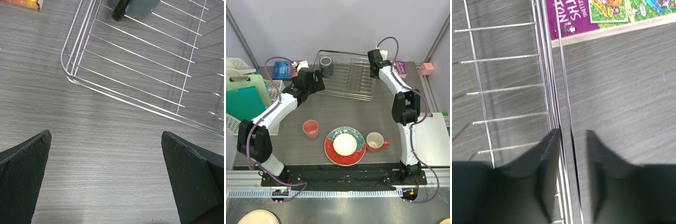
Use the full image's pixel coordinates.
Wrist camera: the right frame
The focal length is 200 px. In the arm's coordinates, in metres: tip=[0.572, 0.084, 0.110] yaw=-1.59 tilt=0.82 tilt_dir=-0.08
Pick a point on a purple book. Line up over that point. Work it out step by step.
Purple book: pixel (631, 8)
Spot straight below the gripper: (568, 120)
Gap right in the picture ≈ 0.062 m
Gap up in the picture ≈ 0.118 m
Picture right, in the arm's axes = (cos(yaw), sin(yaw)) = (cos(-1.59), sin(-1.59)) = (-0.019, -1.000)
Picture up, in the arm's axes = (-sin(yaw), cos(yaw)) = (1.000, -0.019)
Move = gap right × picture right + gap up × picture up = 0.062 × (-0.019, -1.000) + 0.118 × (1.000, -0.019) = (0.117, -0.064) m
New position = tip + move = (0.572, 0.084) + (0.117, -0.064) = (0.689, 0.020) m
Distance to move = √(0.117² + (-0.064)²) = 0.133 m
Already lined up (within 0.02 m)? 0.133 ≥ 0.02, so no
